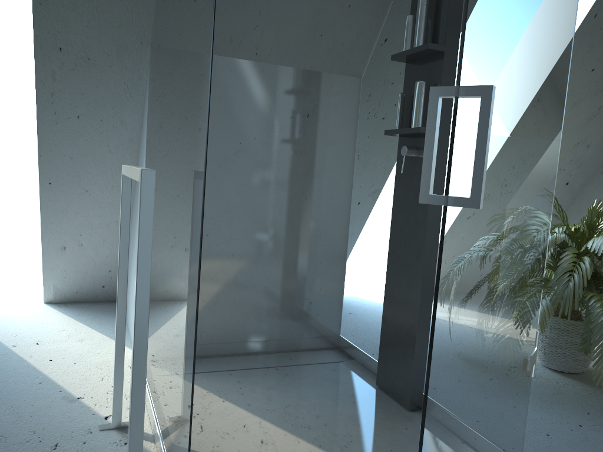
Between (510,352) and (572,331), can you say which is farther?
(572,331)

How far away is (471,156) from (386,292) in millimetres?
1519

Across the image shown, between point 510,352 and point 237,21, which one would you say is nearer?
point 510,352

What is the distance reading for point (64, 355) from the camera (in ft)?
7.56

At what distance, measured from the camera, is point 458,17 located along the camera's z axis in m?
1.88

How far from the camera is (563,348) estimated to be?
2523 mm

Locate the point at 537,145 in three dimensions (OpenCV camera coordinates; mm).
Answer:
(524, -178, 1157)

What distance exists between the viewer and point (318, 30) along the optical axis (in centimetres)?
234

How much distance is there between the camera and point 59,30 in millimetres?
2054

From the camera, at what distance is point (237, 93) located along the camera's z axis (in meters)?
2.35

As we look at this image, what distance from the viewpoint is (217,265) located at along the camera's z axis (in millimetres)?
2411

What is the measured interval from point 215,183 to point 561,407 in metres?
1.75

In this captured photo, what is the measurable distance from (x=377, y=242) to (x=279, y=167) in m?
0.58

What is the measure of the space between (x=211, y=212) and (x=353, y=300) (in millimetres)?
818

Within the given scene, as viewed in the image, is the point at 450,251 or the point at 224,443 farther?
the point at 224,443

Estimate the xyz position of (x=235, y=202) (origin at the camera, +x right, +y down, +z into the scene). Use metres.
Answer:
(-0.30, -0.11, 2.41)

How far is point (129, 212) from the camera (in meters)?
1.65

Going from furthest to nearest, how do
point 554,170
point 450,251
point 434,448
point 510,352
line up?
point 554,170, point 510,352, point 434,448, point 450,251

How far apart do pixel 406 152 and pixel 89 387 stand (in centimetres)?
151

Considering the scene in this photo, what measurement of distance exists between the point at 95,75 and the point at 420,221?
4.87 ft

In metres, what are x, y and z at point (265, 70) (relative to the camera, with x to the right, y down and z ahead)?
(-0.16, -0.71, 2.39)

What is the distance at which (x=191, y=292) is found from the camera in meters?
1.20

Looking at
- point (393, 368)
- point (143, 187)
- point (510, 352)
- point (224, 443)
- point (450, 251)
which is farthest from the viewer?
point (393, 368)
